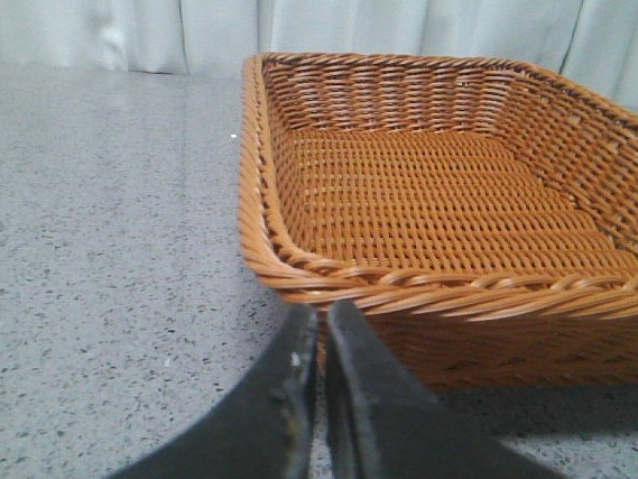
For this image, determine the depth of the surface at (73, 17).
57.7 cm
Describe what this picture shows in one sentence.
An empty brown woven basket sits on a speckled grey surface, with dark, blurry gripper fingers at the bottom of the view.
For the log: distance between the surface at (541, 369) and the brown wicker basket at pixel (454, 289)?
7.4 cm
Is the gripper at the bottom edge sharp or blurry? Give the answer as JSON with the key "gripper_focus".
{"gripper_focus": "blurry"}
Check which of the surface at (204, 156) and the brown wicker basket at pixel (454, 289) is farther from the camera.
the surface at (204, 156)
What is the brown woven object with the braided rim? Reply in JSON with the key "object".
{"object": "basket"}
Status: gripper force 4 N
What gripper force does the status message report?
The reported gripper force is 4 N.
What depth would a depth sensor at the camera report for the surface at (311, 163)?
37.8 cm
